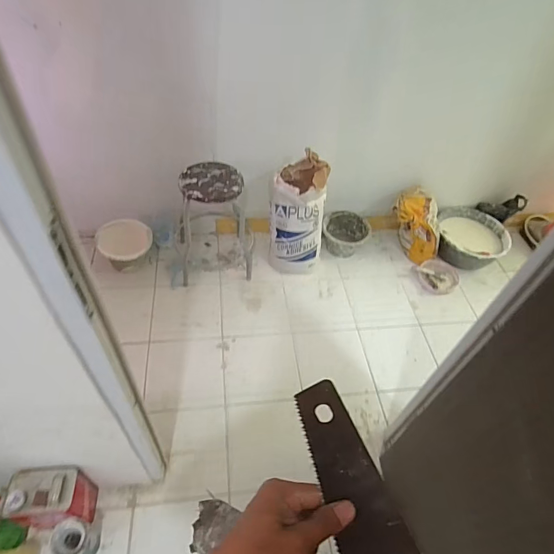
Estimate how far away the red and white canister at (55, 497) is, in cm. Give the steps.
Edges: (0, 497), (97, 497)
Real span ≈ 28.8 cm
Apparent span = 97 − 0 = 97 px
Focal length ≈ 390 px
Depth = focal length × real span ÷ apparent span = 390 × 28.8 ÷ 97 = 115.8 cm
